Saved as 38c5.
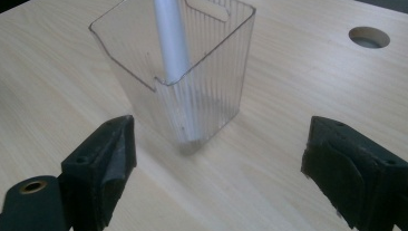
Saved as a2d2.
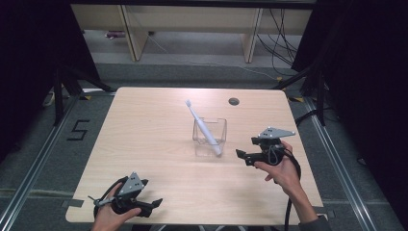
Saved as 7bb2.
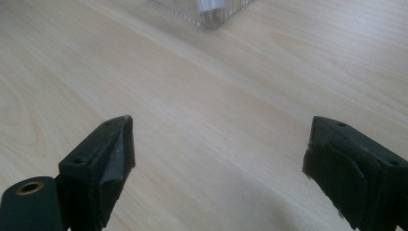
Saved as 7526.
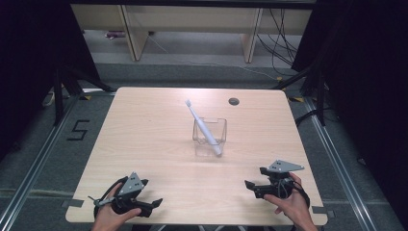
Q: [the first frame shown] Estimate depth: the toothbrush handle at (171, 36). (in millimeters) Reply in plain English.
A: The toothbrush handle at (171, 36) has a depth from the camera of 213 millimeters.
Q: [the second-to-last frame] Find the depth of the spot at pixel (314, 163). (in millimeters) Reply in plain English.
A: Seen from the camera, the spot at pixel (314, 163) lies at a depth of 92 millimeters.
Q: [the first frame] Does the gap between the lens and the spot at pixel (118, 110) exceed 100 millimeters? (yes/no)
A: Yes.
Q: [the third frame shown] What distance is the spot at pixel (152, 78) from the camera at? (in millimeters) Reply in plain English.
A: As far as I can tell, the spot at pixel (152, 78) is 197 millimeters from the camera.
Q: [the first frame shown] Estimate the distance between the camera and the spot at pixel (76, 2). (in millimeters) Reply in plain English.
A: As far as I can tell, the spot at pixel (76, 2) is 444 millimeters from the camera.
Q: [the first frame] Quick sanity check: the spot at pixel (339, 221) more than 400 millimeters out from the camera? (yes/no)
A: No.
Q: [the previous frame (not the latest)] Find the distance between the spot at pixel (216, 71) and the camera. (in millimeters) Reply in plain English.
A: The spot at pixel (216, 71) lies at roughly 194 millimeters from the camera.
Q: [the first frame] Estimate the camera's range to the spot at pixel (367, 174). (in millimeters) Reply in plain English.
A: The estimated depth of the spot at pixel (367, 174) from the camera is 69 millimeters.
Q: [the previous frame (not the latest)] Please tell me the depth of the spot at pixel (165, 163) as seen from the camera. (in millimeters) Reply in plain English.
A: The image puts the spot at pixel (165, 163) at a depth of 157 millimeters.
